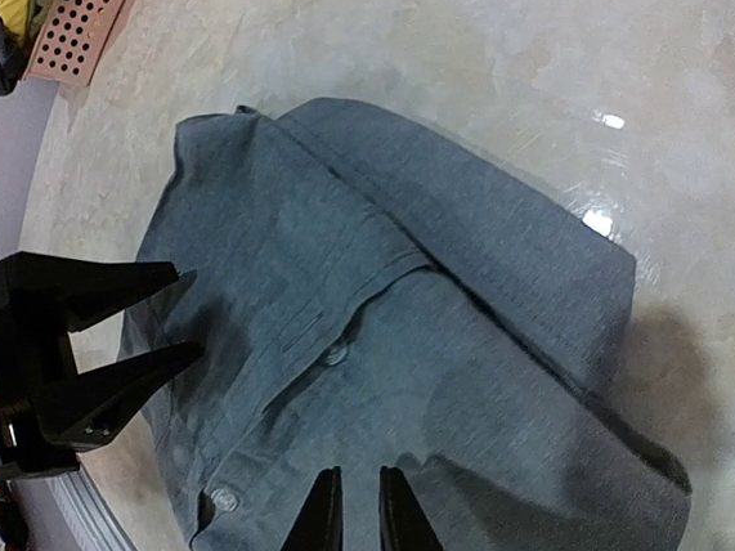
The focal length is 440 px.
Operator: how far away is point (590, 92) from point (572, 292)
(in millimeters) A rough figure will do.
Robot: 76 mm
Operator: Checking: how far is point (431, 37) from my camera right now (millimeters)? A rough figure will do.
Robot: 174 mm
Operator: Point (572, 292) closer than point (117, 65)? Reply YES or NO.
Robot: YES
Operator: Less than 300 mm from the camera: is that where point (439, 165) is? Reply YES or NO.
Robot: YES
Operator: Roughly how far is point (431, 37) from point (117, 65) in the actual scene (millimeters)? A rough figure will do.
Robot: 354 mm
